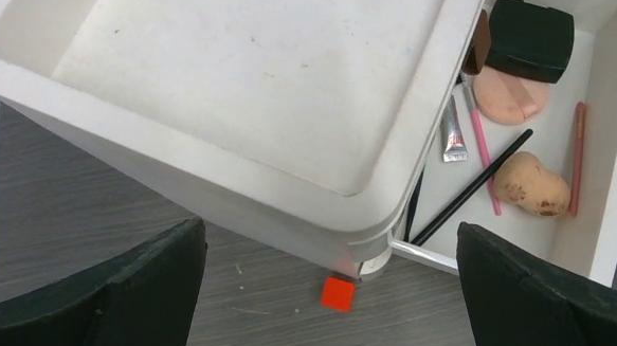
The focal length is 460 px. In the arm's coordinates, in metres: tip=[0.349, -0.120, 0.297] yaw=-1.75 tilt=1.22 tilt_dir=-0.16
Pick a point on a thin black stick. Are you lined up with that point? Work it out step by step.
Thin black stick: pixel (513, 147)
Going straight down, the gripper lands at: (353, 300)
Error right in the picture: about 0.125 m
Error up in the picture: about 0.103 m
Picture right, in the arm's axes = (cos(yaw), sin(yaw)) = (cos(-1.75), sin(-1.75)) = (-0.178, -0.984)
Picture up, in the arm's axes = (-sin(yaw), cos(yaw)) = (0.984, -0.178)
Move = error right * picture right + error up * picture up = 0.125 * (-0.178, -0.984) + 0.103 * (0.984, -0.178) = (0.079, -0.141) m
Goal = tip + move = (0.349, -0.120) + (0.079, -0.141) = (0.428, -0.261) m
Distance to move = sqrt(0.079^2 + (-0.141)^2) = 0.162 m
Lined up (within 0.02 m)? 0.162 >= 0.02, so no
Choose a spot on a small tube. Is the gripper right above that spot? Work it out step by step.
Small tube: pixel (454, 144)
Going straight down, the gripper lands at: (353, 300)
Error right in the picture: about 0.082 m
Error up in the picture: about 0.108 m
Picture right, in the arm's axes = (cos(yaw), sin(yaw)) = (cos(-1.75), sin(-1.75)) = (-0.178, -0.984)
Picture up, in the arm's axes = (-sin(yaw), cos(yaw)) = (0.984, -0.178)
Move = error right * picture right + error up * picture up = 0.082 * (-0.178, -0.984) + 0.108 * (0.984, -0.178) = (0.092, -0.100) m
Goal = tip + move = (0.349, -0.120) + (0.092, -0.100) = (0.441, -0.220) m
Distance to move = sqrt(0.092^2 + (-0.100)^2) = 0.136 m
Lined up (within 0.02 m)? 0.136 >= 0.02, so no
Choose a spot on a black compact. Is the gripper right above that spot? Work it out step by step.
Black compact: pixel (532, 30)
Going straight down, the gripper lands at: (353, 300)
Error right in the picture: about 0.146 m
Error up in the picture: about 0.192 m
Picture right, in the arm's axes = (cos(yaw), sin(yaw)) = (cos(-1.75), sin(-1.75)) = (-0.178, -0.984)
Picture up, in the arm's axes = (-sin(yaw), cos(yaw)) = (0.984, -0.178)
Move = error right * picture right + error up * picture up = 0.146 * (-0.178, -0.984) + 0.192 * (0.984, -0.178) = (0.163, -0.178) m
Goal = tip + move = (0.349, -0.120) + (0.163, -0.178) = (0.512, -0.298) m
Distance to move = sqrt(0.163^2 + (-0.178)^2) = 0.241 m
Lined up (within 0.02 m)? 0.241 >= 0.02, so no
